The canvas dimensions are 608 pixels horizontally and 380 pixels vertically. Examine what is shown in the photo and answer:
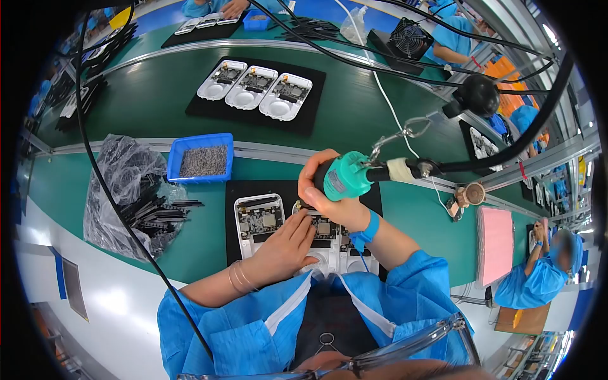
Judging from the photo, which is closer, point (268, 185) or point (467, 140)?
point (268, 185)

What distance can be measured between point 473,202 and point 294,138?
1.815 feet

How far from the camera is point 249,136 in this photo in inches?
16.95

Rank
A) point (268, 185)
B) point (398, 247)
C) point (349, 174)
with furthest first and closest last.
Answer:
point (268, 185)
point (398, 247)
point (349, 174)

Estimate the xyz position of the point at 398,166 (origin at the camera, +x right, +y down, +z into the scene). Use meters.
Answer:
(0.065, -0.026, 0.129)

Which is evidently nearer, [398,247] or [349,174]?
[349,174]

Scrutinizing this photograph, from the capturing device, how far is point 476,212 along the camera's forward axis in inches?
19.57

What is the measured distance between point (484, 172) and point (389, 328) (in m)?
0.814

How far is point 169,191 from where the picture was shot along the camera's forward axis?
14.23 inches

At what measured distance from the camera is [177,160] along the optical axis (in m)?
0.352

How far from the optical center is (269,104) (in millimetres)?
433

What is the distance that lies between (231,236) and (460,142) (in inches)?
31.91

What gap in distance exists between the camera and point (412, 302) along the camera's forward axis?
9.07 inches

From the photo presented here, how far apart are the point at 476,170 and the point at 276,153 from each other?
75.3 centimetres

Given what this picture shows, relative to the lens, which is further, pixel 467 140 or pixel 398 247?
pixel 467 140

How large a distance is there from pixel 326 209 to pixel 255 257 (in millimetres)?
169

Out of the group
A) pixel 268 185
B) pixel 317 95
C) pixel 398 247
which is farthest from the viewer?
pixel 317 95

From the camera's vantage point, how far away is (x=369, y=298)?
241 millimetres

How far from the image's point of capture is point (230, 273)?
0.290 meters

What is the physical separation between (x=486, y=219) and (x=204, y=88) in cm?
99.0

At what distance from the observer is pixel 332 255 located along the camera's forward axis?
0.378 metres

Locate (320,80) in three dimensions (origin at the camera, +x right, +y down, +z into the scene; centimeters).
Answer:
(3.3, -35.3, 49.0)

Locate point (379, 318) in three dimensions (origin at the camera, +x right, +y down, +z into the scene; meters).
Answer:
(0.079, 0.132, 0.180)
